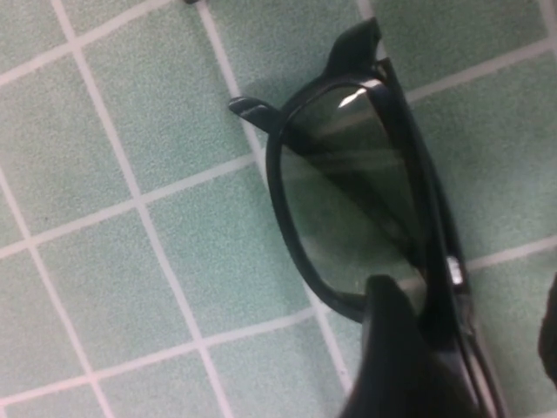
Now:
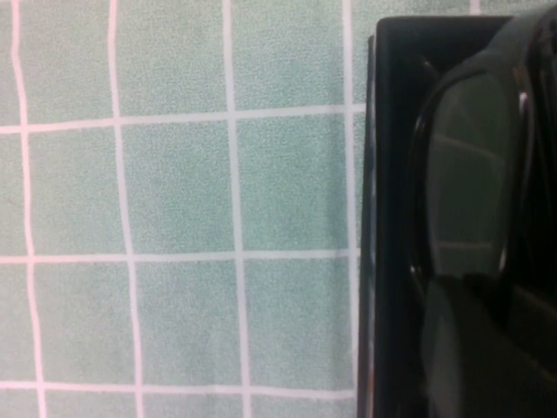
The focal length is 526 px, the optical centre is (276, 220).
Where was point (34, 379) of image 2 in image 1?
out of view
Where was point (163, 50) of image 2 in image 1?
out of view
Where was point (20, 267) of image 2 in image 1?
out of view
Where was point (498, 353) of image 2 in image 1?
on the gripper
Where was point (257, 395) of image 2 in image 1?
out of view
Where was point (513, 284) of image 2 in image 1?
on the gripper
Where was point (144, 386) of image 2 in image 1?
out of view
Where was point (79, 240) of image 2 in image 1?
out of view
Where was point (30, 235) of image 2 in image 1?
out of view
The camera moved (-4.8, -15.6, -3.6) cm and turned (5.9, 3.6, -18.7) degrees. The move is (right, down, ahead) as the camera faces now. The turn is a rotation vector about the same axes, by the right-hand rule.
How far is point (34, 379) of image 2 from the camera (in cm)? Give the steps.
Match in image 1: out of view, so can't triangulate
Depth by eye ≈ 19.6 cm
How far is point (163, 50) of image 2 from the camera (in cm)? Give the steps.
Match in image 1: out of view, so can't triangulate
Depth by eye ≈ 17.8 cm
